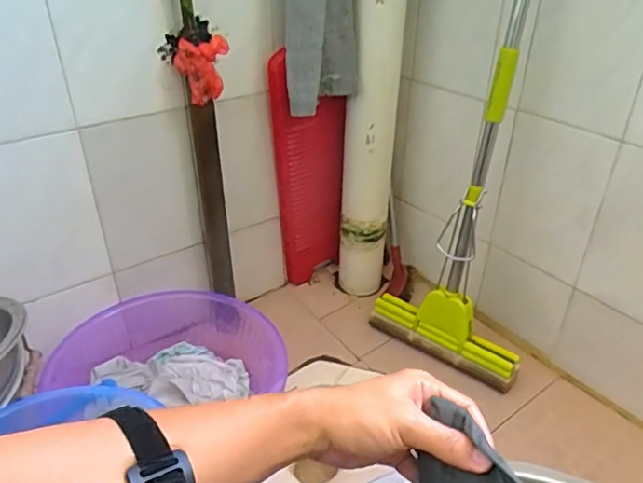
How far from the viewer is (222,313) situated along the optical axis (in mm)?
1104

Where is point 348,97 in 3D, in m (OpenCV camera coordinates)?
(0.054, -0.293, 1.074)

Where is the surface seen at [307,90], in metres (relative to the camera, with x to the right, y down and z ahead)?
(-0.026, -0.286, 1.002)

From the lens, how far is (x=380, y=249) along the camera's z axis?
1.28 metres

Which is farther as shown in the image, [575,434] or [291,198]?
[291,198]

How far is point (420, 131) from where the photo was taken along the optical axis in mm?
1210

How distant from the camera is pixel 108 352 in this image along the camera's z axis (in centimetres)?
108.8

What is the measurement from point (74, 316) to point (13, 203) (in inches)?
10.30

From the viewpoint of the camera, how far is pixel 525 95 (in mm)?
976

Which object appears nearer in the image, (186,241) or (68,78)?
(68,78)

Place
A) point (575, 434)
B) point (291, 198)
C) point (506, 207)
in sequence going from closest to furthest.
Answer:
point (575, 434) → point (506, 207) → point (291, 198)

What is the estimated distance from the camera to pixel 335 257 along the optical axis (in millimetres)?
1359

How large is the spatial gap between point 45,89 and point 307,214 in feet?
2.11

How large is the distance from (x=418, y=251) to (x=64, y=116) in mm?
878

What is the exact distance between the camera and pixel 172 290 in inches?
44.01

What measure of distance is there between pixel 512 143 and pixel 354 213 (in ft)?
1.26

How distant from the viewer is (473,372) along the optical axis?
1085 millimetres

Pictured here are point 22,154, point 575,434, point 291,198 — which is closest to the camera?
point 22,154

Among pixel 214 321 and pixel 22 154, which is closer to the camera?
pixel 22 154

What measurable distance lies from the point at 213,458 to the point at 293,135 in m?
0.83

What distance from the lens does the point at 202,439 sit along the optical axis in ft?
1.09

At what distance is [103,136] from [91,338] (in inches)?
15.90

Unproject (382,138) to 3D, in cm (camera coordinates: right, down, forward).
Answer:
(13.0, -21.9, 112.0)
